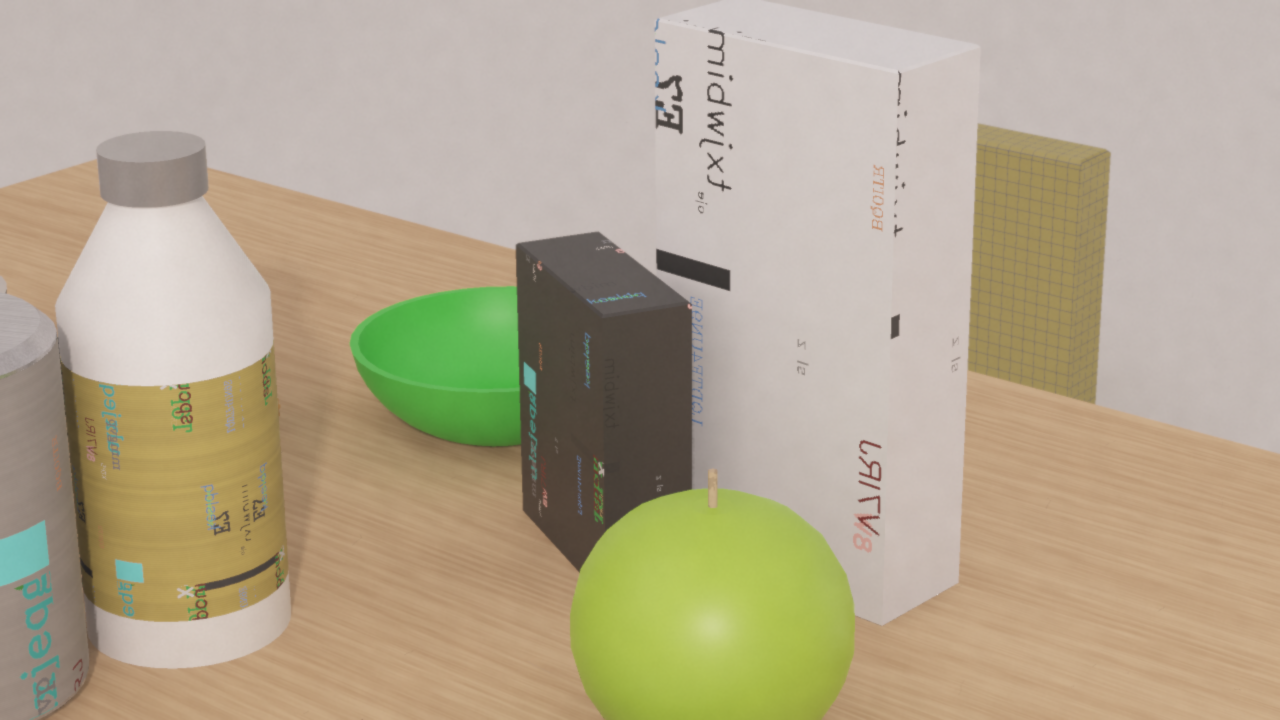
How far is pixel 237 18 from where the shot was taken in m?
4.226

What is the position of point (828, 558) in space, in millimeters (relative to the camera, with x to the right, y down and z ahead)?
(49, 52, 675)

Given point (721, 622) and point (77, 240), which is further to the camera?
point (77, 240)

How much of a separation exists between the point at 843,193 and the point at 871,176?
0.012 m

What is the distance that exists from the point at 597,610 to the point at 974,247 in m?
1.907

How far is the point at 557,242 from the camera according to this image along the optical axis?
0.804 meters

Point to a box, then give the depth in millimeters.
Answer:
(825,274), 738 millimeters

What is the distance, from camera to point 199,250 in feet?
2.340

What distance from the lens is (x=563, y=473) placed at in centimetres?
79.6

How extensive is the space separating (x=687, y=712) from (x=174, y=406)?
0.559ft

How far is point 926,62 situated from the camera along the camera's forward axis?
0.709m

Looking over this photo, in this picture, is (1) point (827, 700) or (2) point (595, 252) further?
(2) point (595, 252)

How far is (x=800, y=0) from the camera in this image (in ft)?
14.132

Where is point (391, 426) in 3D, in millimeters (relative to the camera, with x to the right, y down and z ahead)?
(-87, 23, 907)

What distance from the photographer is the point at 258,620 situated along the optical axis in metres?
0.750

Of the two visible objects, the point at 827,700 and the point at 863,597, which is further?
the point at 863,597

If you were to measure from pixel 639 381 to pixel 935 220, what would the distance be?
0.325ft

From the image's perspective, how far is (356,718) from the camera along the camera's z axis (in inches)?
28.14
